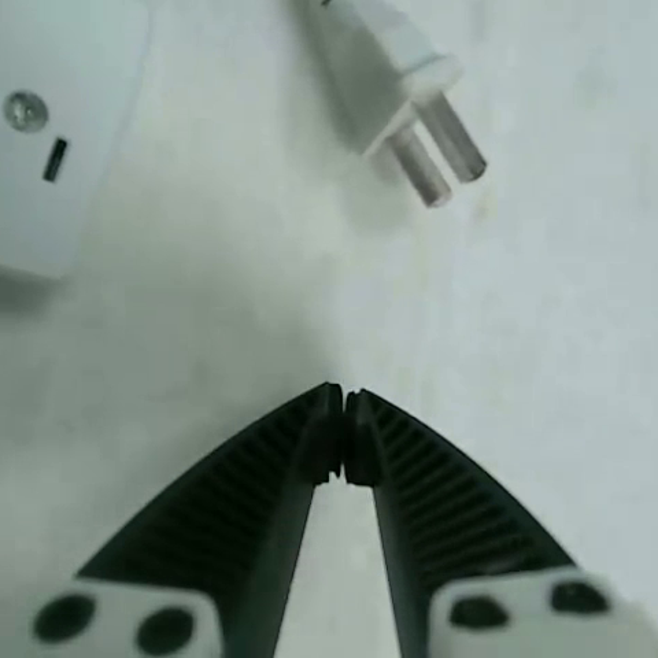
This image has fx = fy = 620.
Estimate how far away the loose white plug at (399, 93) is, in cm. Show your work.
True size ≈ 2.2 cm
Edge pixels: (349, 111), (461, 71)
Size in pixels = √((461 - 349)² + (111 - 71)²) = 119 px
Depth = focal length · true size / size in pixels = 620 · 2.2 / 119 = 11.5 cm
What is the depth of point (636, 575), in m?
0.158
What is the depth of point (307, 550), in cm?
14.2
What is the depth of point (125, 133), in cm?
11.8
